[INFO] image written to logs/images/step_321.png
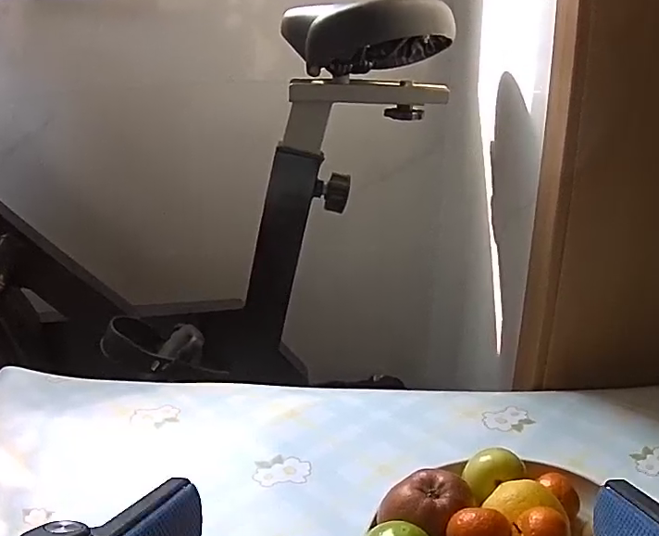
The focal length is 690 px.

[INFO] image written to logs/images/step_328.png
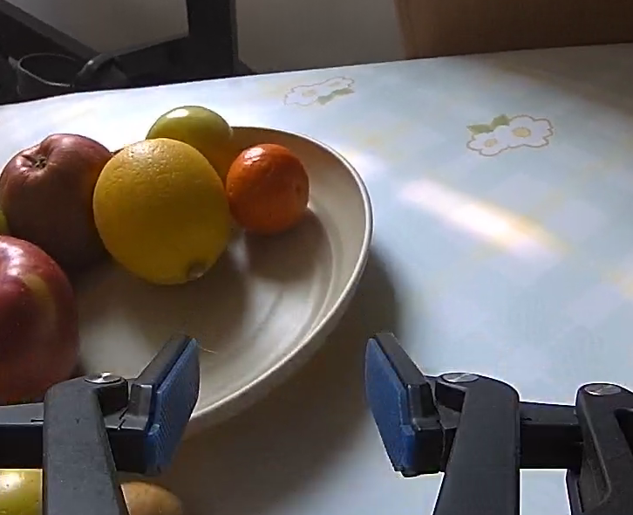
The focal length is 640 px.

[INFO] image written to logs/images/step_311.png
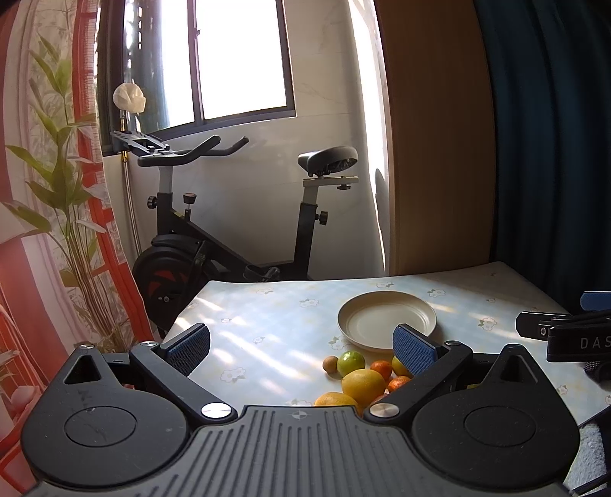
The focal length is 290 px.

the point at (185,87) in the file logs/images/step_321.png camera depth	1133mm
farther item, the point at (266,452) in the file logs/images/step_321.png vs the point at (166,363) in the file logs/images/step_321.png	the point at (166,363) in the file logs/images/step_321.png
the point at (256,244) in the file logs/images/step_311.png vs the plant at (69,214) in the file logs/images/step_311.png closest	the plant at (69,214) in the file logs/images/step_311.png
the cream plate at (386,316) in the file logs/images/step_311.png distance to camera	562mm
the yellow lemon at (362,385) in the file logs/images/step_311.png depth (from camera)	352mm
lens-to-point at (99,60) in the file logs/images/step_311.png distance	1028mm
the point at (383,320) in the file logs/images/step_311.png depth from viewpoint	550mm
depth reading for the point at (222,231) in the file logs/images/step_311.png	1383mm
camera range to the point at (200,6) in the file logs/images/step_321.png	1079mm
